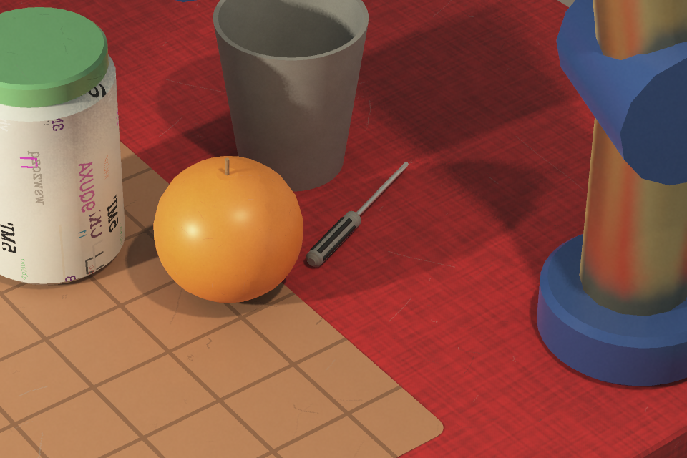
The spot at pixel (625, 351) sits 122 cm from the camera.
Along the camera's viewing axis, the screwdriver at (343, 228) is 133 cm out.
From where the picture was taken, the cup at (292, 93) is about 131 cm away.
The distance from the camera to the spot at pixel (37, 268) comes out to 128 cm.
The spot at pixel (306, 185) has a depth from the camera of 137 cm.
The camera sees the spot at pixel (358, 124) at a depth of 143 cm.
The distance from the camera to the spot at pixel (74, 275) is 129 cm.
By my estimate, the spot at pixel (195, 369) is 124 cm from the camera.
